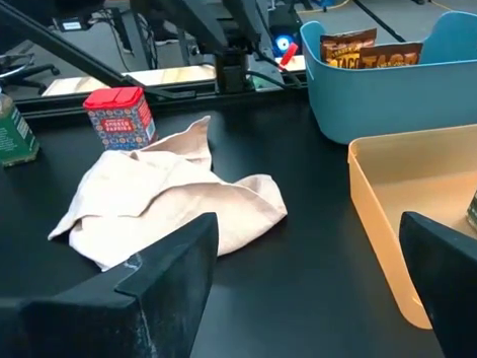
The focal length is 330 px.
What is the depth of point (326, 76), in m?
0.39
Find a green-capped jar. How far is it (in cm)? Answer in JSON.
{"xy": [0, 122], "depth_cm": 41.2}
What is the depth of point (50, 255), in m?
0.33
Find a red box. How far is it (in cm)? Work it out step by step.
Pixel: (118, 117)
Endpoints: (92, 126), (150, 111)
Size in pixels = √((150 − 92)² + (126 − 111)²) = 60 px
Physical size ≈ 7.5 cm
Distance from the camera = focal length × physical size / size in pixels = 330 × 7.5 / 60 = 41.2 cm
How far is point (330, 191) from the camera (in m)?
0.39
